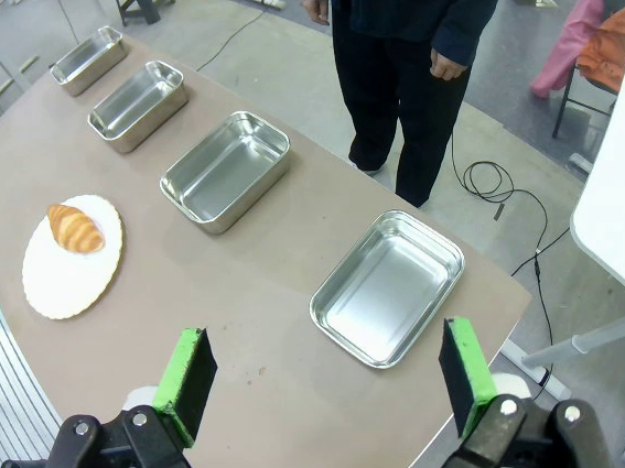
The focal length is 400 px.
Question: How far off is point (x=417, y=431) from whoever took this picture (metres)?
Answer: 0.43

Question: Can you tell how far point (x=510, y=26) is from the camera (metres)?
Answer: 2.05

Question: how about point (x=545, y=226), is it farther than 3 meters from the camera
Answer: no

